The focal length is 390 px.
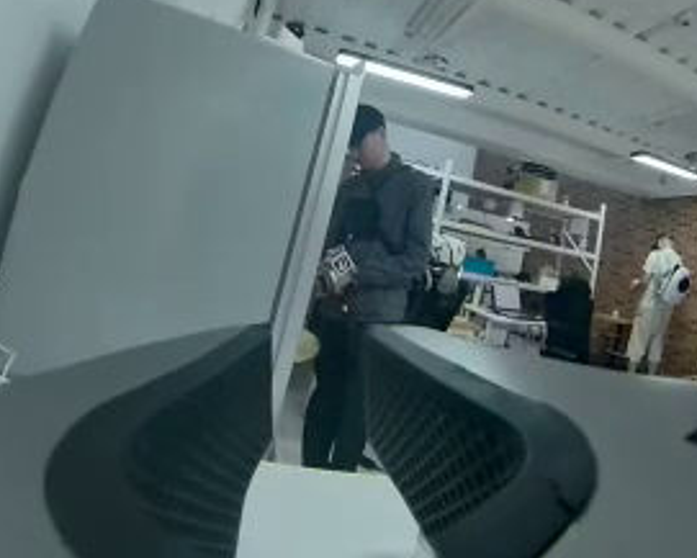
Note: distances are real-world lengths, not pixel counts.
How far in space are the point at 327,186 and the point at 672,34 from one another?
3.104 meters

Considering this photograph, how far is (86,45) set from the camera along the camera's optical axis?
50.7 cm

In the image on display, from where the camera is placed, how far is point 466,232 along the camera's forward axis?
3.940 meters

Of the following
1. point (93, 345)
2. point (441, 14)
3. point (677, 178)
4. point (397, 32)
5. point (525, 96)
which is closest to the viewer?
point (93, 345)

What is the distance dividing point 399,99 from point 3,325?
12.812 ft

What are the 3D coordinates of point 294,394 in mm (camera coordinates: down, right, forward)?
(808, -360, 2812)

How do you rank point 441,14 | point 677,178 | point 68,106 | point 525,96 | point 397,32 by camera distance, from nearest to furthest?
point 68,106
point 441,14
point 397,32
point 525,96
point 677,178

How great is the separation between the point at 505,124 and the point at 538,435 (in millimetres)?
4686

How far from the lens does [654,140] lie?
390.4 centimetres

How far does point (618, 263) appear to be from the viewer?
4921 mm

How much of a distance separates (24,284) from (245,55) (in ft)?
1.903

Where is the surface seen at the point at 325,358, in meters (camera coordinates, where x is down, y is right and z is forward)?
(0.344, -0.097, 1.754)

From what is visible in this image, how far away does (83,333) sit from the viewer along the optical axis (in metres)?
0.632

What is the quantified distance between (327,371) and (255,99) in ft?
4.391

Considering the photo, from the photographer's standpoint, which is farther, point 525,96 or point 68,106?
point 525,96

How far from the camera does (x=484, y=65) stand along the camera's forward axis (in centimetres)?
319.9

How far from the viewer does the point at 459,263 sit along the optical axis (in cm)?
216.1

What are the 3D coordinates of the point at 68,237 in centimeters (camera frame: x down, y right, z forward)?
(-3.9, -47.6, 58.4)

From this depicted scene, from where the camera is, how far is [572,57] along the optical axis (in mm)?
2679

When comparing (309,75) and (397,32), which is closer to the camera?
(309,75)

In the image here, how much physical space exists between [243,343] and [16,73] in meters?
0.784

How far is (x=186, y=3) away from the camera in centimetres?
106.8

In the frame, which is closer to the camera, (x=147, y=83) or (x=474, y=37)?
(x=147, y=83)
